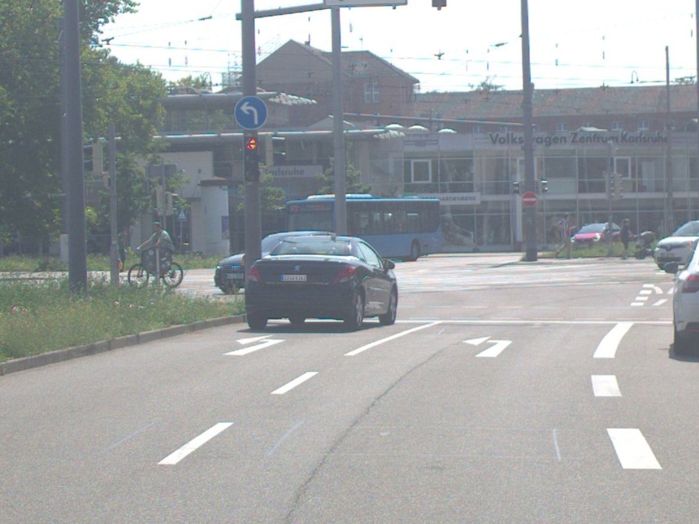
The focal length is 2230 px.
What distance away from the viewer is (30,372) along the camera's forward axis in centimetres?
2262

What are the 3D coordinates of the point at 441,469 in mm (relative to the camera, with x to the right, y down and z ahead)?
(591, 1319, 14229)

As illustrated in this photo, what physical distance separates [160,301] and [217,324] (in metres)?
1.35

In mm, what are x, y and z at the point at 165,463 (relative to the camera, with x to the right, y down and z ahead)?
(-1188, 1294, 14365)

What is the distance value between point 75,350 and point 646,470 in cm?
1139

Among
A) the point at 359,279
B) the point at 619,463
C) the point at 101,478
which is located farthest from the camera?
the point at 359,279

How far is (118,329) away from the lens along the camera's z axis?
26.5 m

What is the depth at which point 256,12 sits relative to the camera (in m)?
39.8

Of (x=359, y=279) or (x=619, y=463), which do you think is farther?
(x=359, y=279)

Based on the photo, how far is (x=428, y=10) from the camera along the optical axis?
3967 centimetres

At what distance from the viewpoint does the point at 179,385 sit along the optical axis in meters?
21.2

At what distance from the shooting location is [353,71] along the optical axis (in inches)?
1853

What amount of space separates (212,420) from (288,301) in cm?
1504

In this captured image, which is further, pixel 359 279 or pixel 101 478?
pixel 359 279

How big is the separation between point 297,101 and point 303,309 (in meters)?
8.28

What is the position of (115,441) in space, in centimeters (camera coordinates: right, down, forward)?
(-166, 127, 1584)

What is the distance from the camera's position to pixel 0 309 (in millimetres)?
28279

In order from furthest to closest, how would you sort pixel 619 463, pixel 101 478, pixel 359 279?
pixel 359 279
pixel 619 463
pixel 101 478

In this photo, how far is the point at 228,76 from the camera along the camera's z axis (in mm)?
39786

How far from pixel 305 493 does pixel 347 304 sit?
64.1ft

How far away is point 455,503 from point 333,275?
19713 mm

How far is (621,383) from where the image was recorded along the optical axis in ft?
71.3
